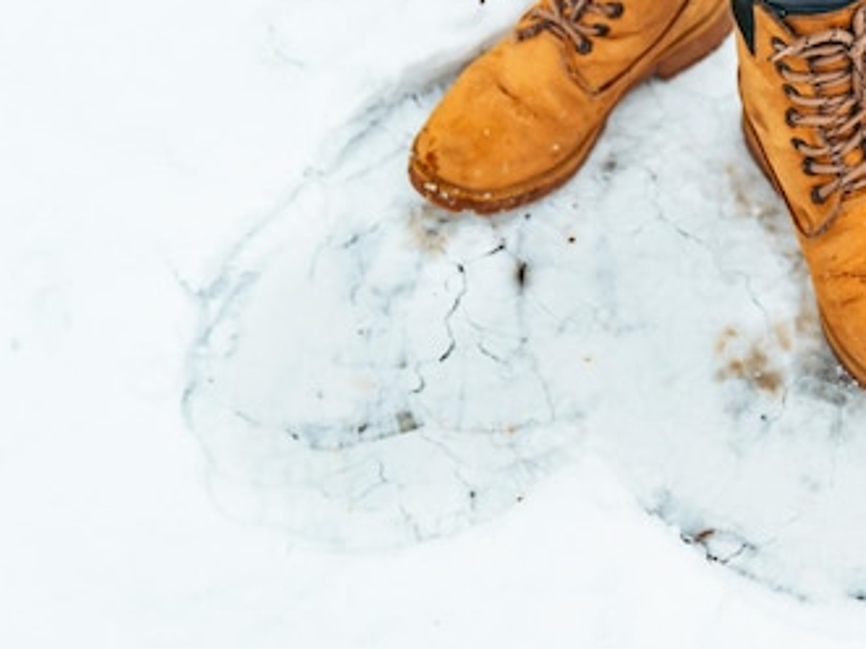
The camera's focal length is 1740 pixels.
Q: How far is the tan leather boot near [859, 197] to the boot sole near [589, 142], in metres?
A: 0.190 metres.
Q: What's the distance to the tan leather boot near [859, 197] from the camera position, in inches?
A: 39.7 inches.
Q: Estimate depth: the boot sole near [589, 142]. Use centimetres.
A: 110.4 centimetres.
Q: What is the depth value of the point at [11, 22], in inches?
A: 46.6 inches.
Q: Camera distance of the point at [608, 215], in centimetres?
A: 109.5 centimetres.
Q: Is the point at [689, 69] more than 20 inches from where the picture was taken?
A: Yes.
